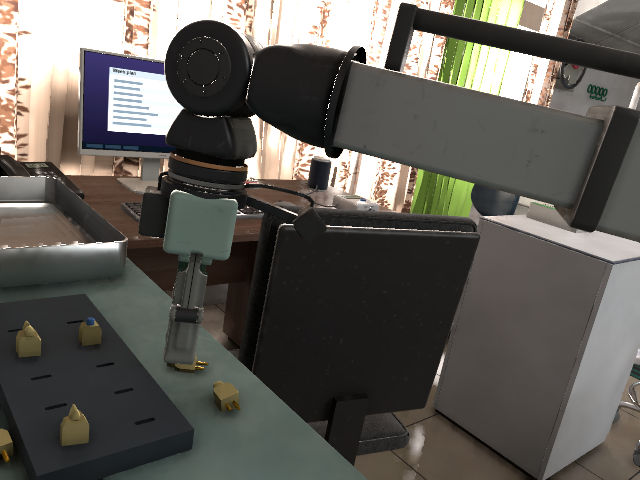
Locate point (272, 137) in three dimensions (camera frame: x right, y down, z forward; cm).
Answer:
(-21.3, -45.9, 246.4)

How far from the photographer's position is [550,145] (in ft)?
1.168

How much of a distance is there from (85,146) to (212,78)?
4.796 ft

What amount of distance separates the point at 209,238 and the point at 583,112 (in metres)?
4.825

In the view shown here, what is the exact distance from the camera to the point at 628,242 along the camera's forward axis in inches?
76.91

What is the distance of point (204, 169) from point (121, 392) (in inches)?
7.83

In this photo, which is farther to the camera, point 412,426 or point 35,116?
point 412,426

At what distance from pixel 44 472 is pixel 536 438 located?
5.976 feet

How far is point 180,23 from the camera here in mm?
2041

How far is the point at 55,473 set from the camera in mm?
359

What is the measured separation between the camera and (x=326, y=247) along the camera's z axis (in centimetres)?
89.1

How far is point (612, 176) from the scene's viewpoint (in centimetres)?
34.2

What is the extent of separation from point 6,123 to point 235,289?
106.0 centimetres

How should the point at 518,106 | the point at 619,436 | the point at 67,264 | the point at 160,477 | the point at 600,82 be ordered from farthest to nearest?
the point at 600,82 > the point at 619,436 > the point at 67,264 > the point at 160,477 > the point at 518,106

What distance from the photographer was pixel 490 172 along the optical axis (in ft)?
1.212

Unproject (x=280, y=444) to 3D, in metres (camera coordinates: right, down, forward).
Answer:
(-0.032, 0.167, 0.449)

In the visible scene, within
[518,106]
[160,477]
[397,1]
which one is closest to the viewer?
[518,106]

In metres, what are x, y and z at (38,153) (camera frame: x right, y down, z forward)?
(-0.964, -0.296, 1.884)

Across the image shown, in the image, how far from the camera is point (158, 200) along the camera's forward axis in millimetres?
433

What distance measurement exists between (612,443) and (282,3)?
2.230 meters

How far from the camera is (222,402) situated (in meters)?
0.475

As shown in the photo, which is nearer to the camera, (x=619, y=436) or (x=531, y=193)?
(x=531, y=193)

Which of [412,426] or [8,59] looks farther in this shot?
[412,426]
